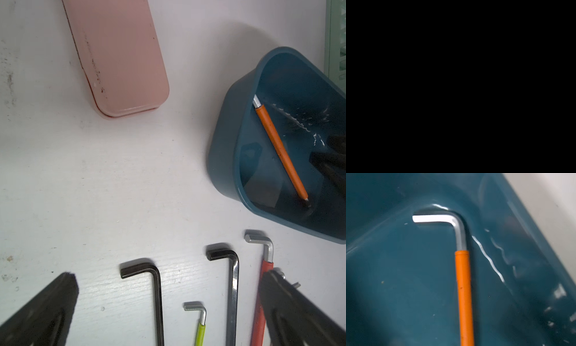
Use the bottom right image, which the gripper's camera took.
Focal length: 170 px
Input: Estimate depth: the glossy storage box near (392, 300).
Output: It's 14.5 cm away.
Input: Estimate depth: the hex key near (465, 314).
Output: It's 13.4 cm away.
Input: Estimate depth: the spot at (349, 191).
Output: It's 11.8 cm away.
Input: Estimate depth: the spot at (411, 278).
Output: It's 14.7 cm away.
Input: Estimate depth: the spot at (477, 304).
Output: It's 14.5 cm away.
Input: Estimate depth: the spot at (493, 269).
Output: It's 14.8 cm away.
